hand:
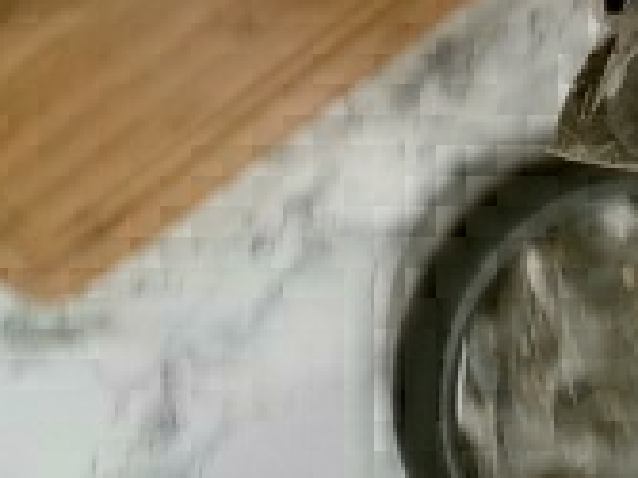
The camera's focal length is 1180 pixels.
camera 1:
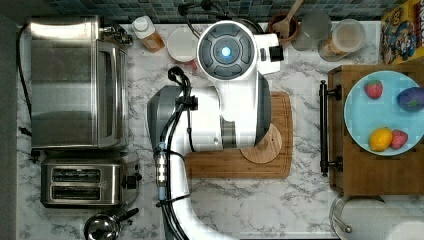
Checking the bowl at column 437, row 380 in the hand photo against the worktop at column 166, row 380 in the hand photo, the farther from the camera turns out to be the worktop.
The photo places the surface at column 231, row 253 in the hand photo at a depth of 50.1 centimeters.
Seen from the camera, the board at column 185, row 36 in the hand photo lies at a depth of 47.7 centimeters.
